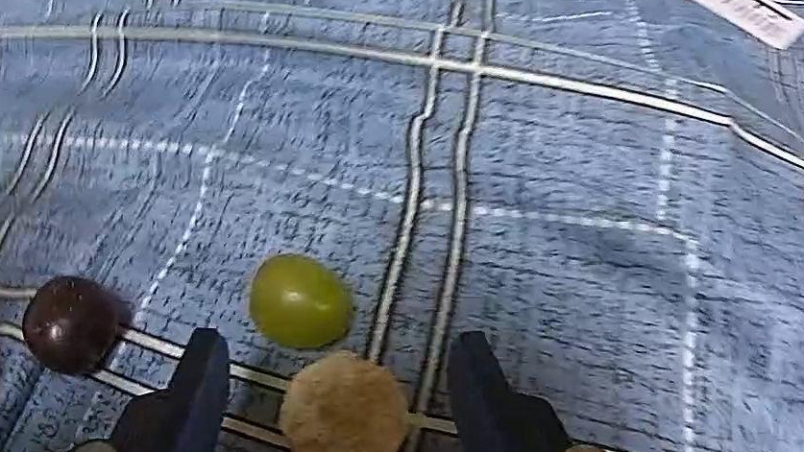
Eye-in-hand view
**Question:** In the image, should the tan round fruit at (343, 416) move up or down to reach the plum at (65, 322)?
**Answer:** up

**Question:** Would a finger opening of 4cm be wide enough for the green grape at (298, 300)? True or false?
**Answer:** true

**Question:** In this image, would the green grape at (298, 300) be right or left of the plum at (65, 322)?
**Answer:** right

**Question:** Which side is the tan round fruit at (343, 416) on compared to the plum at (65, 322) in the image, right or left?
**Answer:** right

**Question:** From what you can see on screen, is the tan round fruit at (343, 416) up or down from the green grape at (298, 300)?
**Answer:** down

